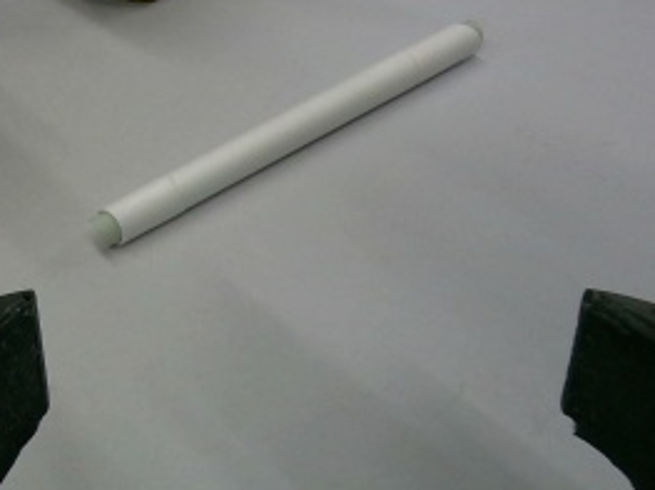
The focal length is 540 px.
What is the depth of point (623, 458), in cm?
7.8
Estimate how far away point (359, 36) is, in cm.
20.5
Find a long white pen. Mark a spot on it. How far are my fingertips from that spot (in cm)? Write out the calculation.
Where the fingertips would meet: pixel (295, 302), depth ≈ 11.2 cm
Long white pen: pixel (260, 147), depth ≈ 16.9 cm
Ahead = object depth - fingertip depth = 16.9 - 11.2 = 5.7 cm
Right of the fingertips ≈ -0.7 cm
Down from the fingertips ≈ -4.5 cm
Total distance = √(ahead² + right² + down²) = √(5.7² + (-0.7)² + (-4.5)²) = 7.3 cm
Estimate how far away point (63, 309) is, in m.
0.16
